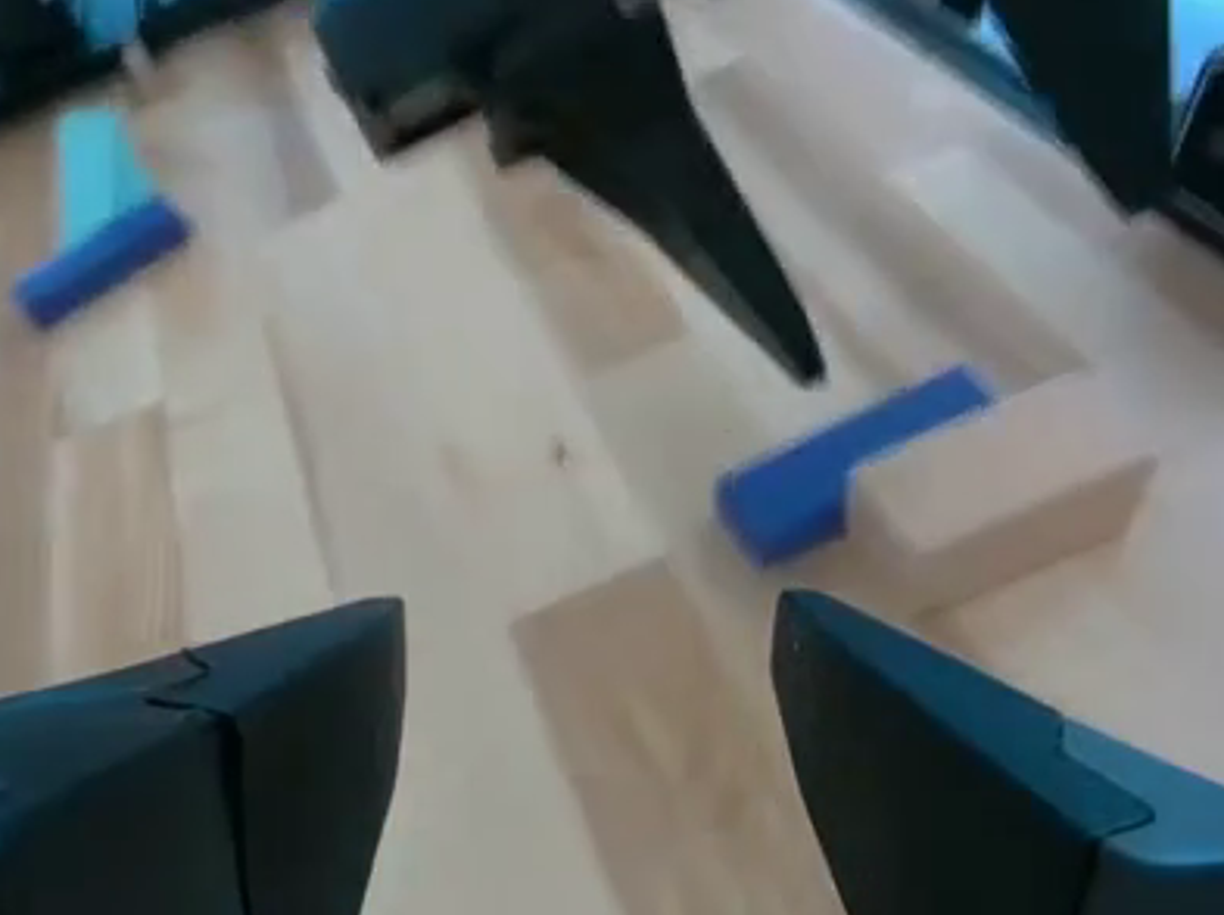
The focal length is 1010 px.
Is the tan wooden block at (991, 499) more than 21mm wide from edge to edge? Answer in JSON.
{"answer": true}
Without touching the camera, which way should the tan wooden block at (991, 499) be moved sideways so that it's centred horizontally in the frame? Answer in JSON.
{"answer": "left"}
